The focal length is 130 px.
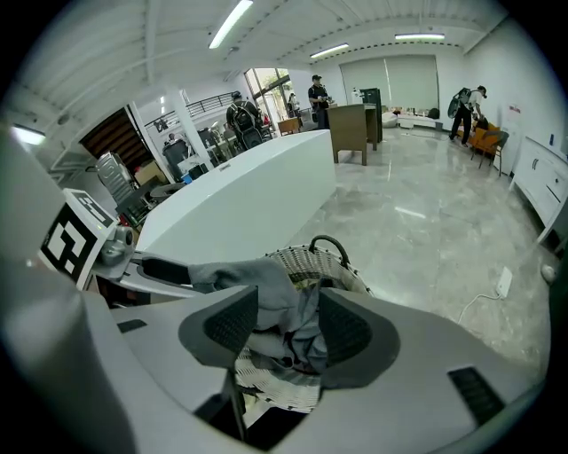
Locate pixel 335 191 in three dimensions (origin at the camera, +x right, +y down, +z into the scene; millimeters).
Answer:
(480, -296, 1240)

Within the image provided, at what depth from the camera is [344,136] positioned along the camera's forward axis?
55.76 inches

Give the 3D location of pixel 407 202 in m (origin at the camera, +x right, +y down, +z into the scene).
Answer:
(1.003, -0.164, 0.875)

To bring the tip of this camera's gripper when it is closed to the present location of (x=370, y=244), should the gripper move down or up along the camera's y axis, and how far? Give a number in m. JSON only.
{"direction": "down", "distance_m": 0.080}

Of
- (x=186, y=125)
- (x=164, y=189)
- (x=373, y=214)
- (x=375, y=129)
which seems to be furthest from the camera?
(x=186, y=125)

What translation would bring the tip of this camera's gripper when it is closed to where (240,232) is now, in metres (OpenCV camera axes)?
(-0.208, -0.004, 0.529)

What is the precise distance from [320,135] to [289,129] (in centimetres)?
379.1

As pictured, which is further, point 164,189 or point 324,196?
point 164,189

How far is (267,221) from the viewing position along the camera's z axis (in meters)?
0.739

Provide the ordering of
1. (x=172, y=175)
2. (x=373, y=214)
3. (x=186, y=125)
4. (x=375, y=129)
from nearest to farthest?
(x=373, y=214), (x=375, y=129), (x=186, y=125), (x=172, y=175)

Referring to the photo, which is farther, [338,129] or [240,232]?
[338,129]

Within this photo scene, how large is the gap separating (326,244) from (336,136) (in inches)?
56.58

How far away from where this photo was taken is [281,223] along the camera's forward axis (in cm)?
82.8

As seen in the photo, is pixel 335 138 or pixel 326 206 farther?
pixel 335 138

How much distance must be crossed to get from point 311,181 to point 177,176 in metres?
3.558

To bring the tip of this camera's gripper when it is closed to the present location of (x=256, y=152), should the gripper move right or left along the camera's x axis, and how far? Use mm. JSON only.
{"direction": "left", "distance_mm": 209}

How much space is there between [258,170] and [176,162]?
11.252ft

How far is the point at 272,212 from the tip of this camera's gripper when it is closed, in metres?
0.651

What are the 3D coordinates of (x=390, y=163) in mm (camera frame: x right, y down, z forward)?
(1359, -760, 1393)

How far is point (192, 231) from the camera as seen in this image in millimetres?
465

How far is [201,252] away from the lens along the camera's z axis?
0.510 metres

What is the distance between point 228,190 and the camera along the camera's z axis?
0.533m

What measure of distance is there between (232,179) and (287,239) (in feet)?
1.760

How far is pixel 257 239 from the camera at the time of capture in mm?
727

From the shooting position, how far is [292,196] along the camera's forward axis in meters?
0.831

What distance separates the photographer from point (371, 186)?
1146 mm

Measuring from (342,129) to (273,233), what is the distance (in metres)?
1.530
